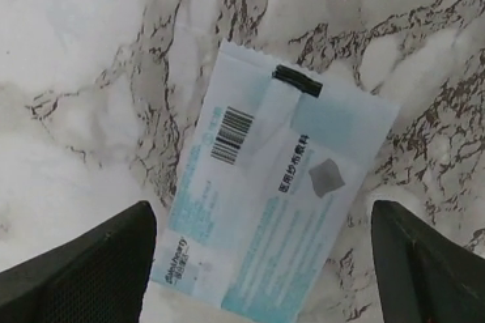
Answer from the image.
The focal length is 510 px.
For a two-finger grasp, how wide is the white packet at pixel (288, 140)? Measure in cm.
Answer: 5.8
